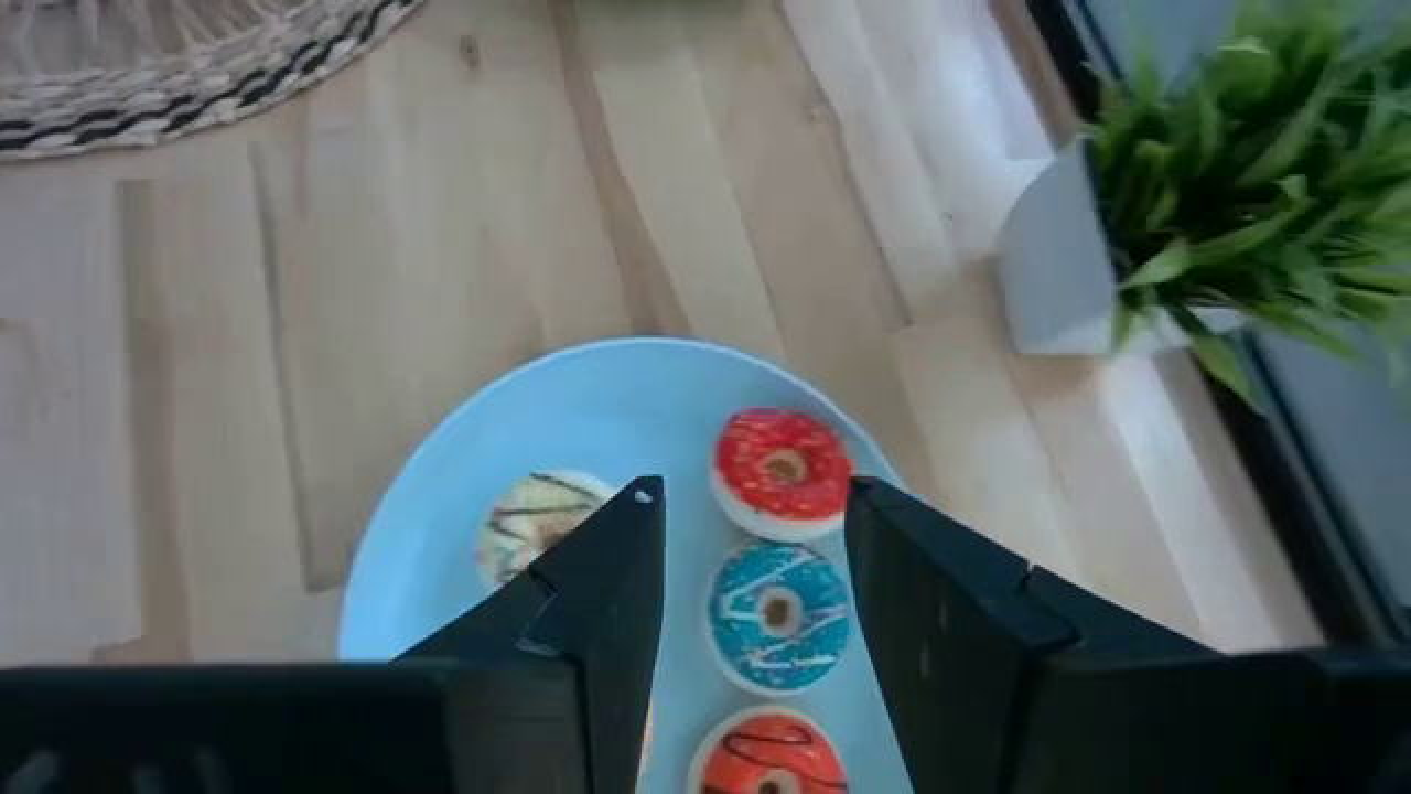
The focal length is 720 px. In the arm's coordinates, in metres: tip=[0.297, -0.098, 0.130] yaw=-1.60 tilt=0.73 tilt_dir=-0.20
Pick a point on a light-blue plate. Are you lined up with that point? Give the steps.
Light-blue plate: at (442, 576)
Where the gripper would land if lowered straight down: (670, 596)
Gap right in the picture ≈ -0.072 m
Gap up in the picture ≈ 0.004 m
Picture right, in the arm's axes = (cos(yaw), sin(yaw)) = (cos(-1.60), sin(-1.60)) = (-0.029, -1.000)
Picture up, in the arm's axes = (-sin(yaw), cos(yaw)) = (1.000, -0.029)
Move = gap right × picture right + gap up × picture up = -0.072 × (-0.029, -1.000) + 0.004 × (1.000, -0.029) = (0.006, 0.072) m
New position = tip + move = (0.297, -0.098) + (0.006, 0.072) = (0.303, -0.026) m
Length of the move = √(0.006² + 0.072²) = 0.072 m
Lined up (within 0.02 m)? 0.072 ≥ 0.02, so no
